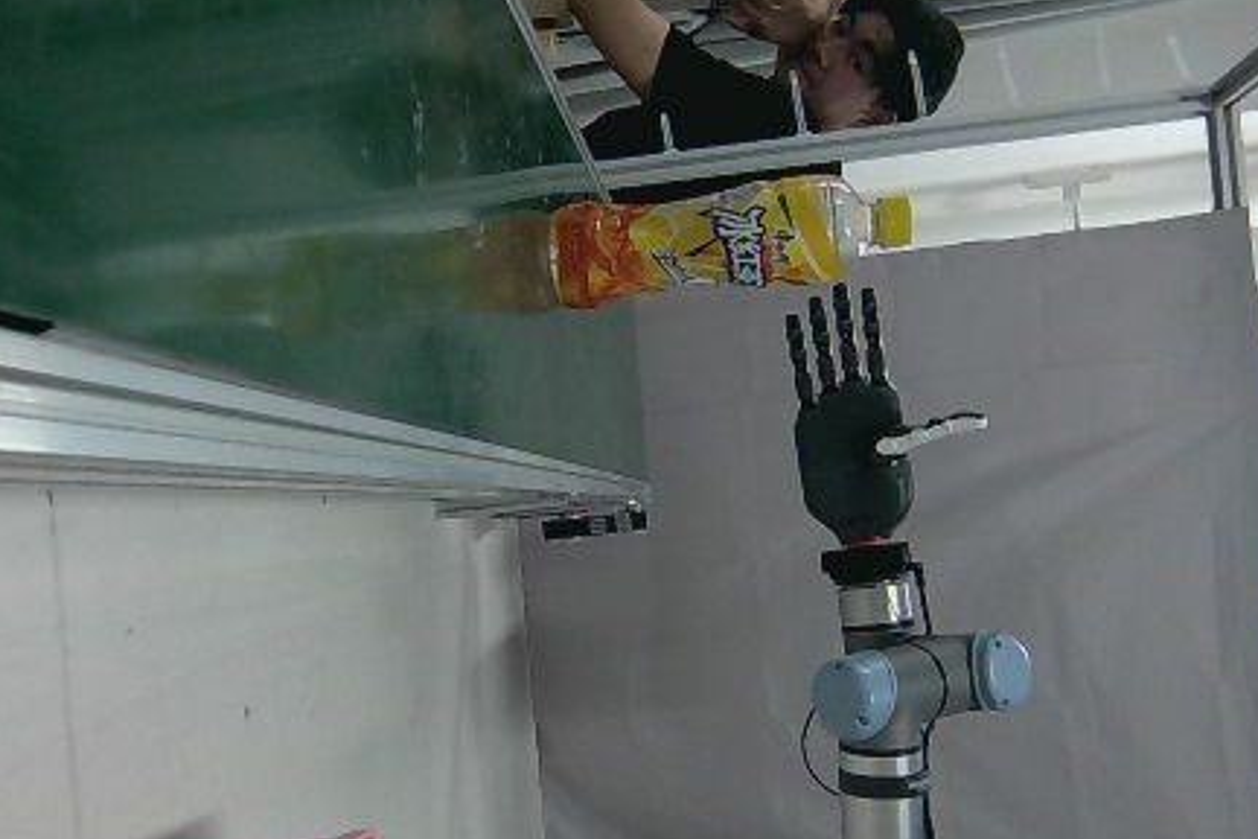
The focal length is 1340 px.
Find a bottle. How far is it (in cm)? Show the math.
Pixel: (595, 249)
Opposite edges: (725, 189), (735, 285)
Size in pixels = sqrt((735 - 725)**2 + (285 - 189)**2) = 97 px
Real size ~ 6.6 cm
Distance from the camera = focal length * real size / size in pixels = 1340 * 6.6 / 97 = 91.2 cm
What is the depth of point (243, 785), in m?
0.788
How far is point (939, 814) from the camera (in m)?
1.673
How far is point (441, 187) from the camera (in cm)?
52.1
